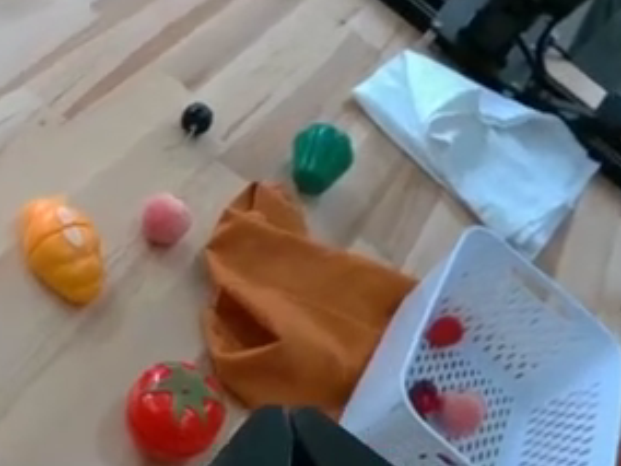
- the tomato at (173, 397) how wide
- 5.2 cm.
